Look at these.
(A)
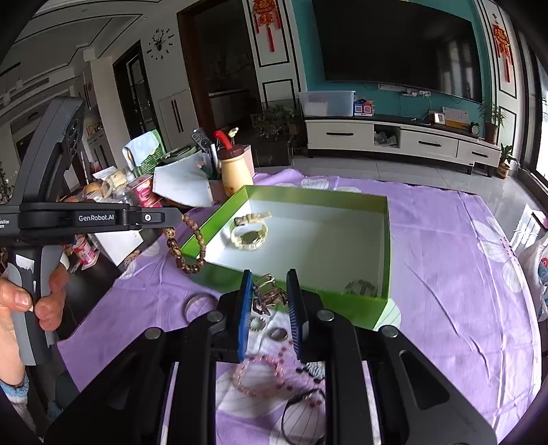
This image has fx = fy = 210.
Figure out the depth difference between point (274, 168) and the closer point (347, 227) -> 4.8 feet.
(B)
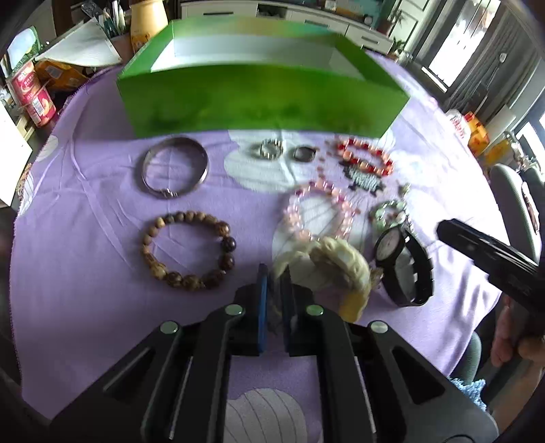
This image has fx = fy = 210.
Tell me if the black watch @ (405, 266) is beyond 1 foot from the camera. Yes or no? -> No.
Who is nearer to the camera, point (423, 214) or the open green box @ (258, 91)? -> The open green box @ (258, 91).
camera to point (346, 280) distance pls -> 0.4 feet.
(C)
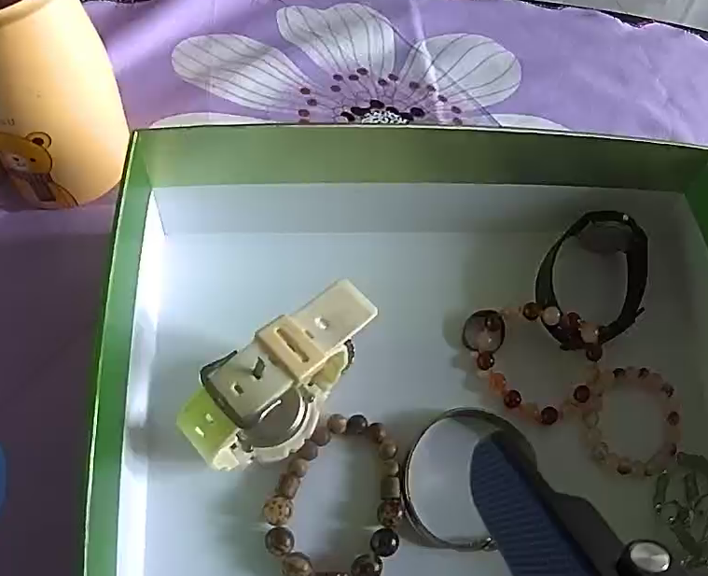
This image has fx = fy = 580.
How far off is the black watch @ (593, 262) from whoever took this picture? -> 0.9 feet.
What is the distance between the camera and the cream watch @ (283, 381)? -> 0.6 feet.
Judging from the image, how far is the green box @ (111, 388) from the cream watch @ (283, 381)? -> 0.2 feet.
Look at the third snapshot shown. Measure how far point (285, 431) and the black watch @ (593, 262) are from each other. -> 0.6 feet.
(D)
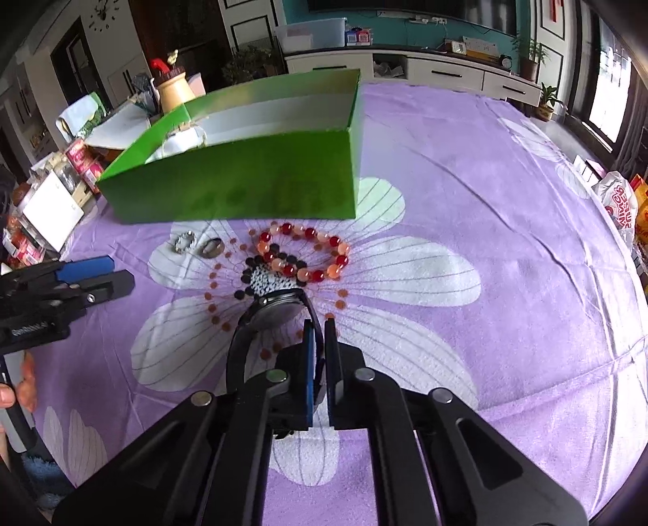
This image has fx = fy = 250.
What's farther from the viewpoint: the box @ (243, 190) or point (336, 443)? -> The box @ (243, 190).
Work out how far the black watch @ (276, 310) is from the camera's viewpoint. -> 0.4 feet.
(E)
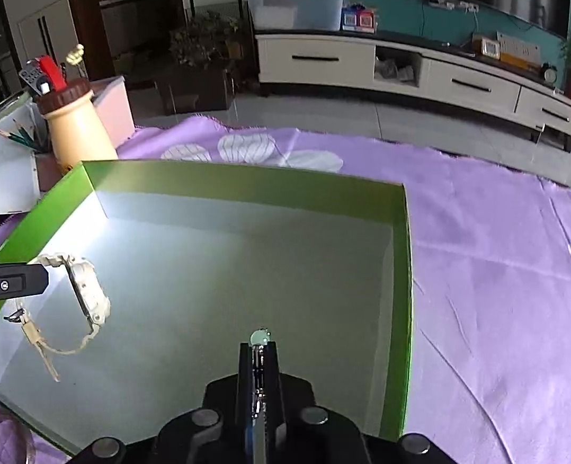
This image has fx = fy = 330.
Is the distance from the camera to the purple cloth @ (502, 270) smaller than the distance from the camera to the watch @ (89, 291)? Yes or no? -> No.
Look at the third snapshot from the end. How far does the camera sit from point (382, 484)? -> 0.7 feet.
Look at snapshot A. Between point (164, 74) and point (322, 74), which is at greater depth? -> Point (164, 74).
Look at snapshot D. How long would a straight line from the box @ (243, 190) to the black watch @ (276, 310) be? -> 0.3 feet.
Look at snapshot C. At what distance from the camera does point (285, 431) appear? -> 0.7 feet.
